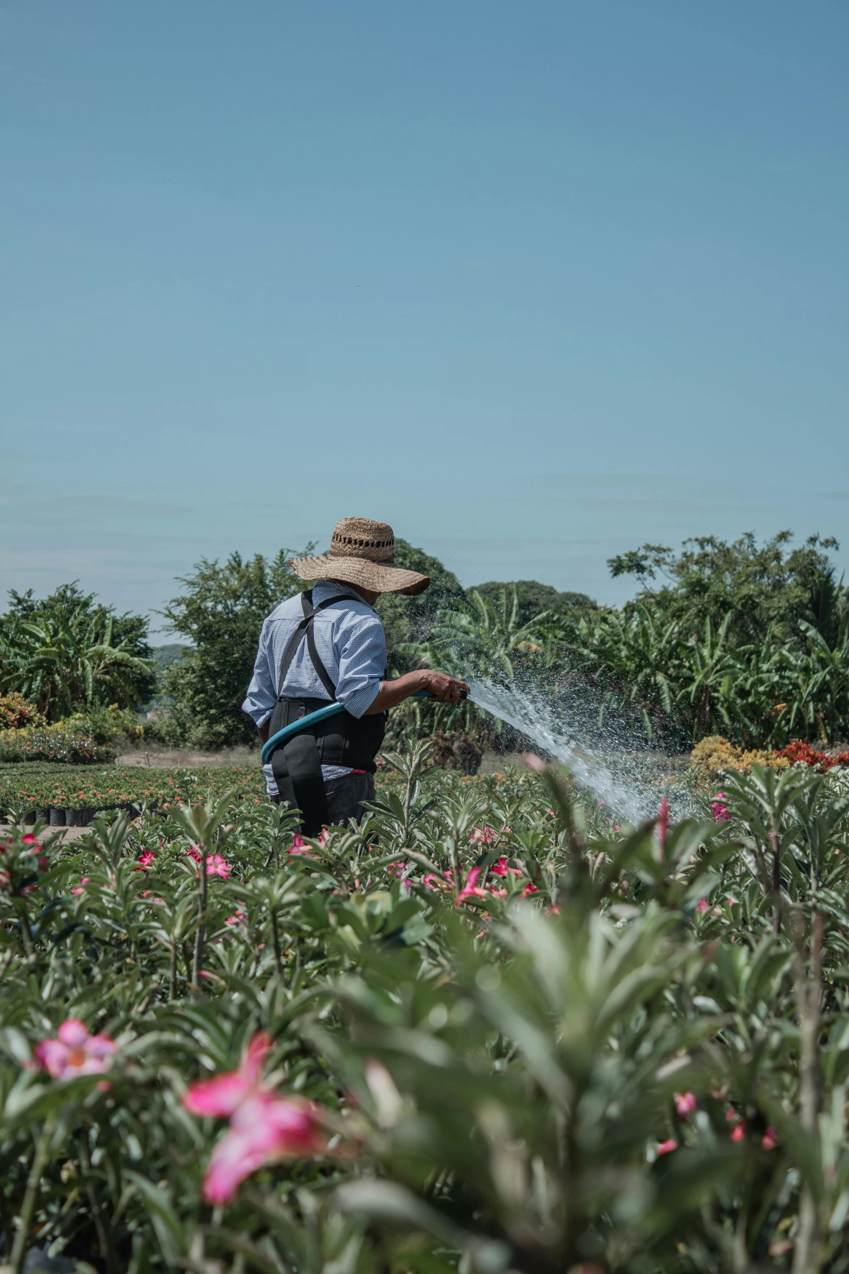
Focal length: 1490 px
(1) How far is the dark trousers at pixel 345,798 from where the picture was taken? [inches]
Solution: approximately 176.8 inches
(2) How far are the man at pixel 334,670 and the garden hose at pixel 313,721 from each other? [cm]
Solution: approximately 16.5 centimetres
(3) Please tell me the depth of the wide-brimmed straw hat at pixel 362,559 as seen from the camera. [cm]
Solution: approximately 478.2 centimetres
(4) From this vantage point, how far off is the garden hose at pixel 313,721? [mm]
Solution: approximately 4455 millimetres
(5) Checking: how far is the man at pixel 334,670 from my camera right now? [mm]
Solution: approximately 4477 millimetres
